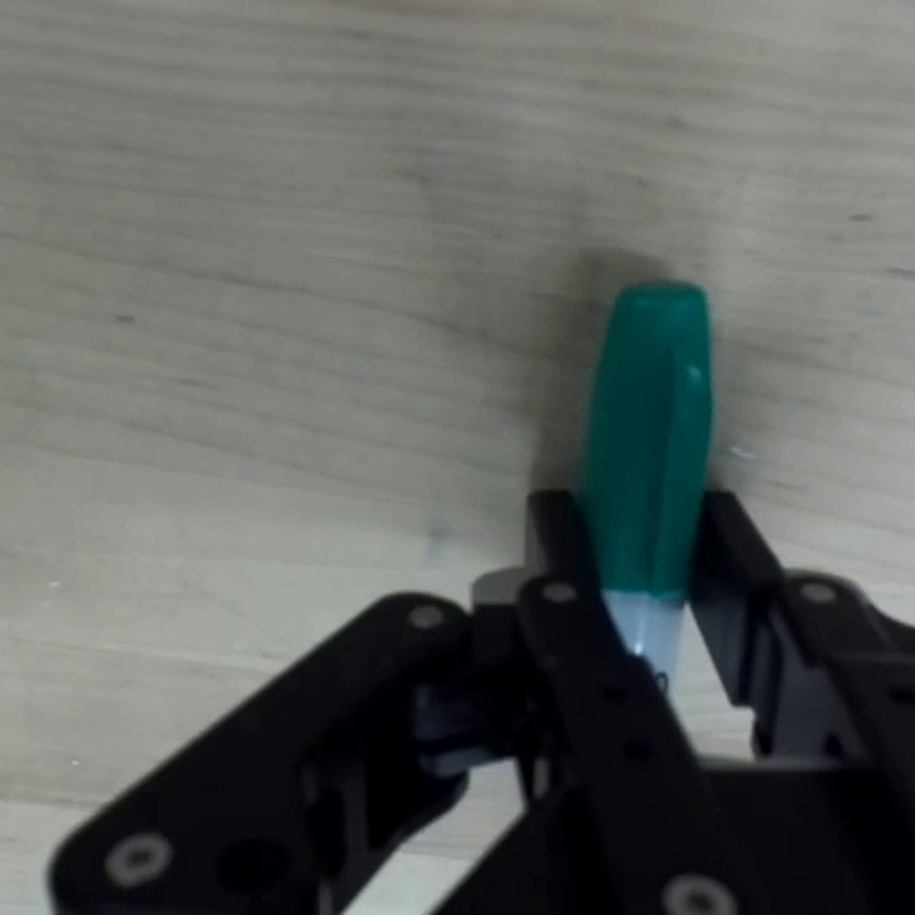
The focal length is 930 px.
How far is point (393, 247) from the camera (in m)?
0.154
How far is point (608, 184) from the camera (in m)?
0.150
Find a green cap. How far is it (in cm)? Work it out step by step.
Location: (652, 421)
Edges: (628, 591), (669, 282)
Size in the image = sqrt((669 - 628)**2 + (591 - 282)**2) = 312 px
Actual size ~ 5.1 cm
Depth = focal length * actual size / size in the image = 930 * 5.1 / 312 = 15.2 cm
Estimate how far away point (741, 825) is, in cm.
8.7
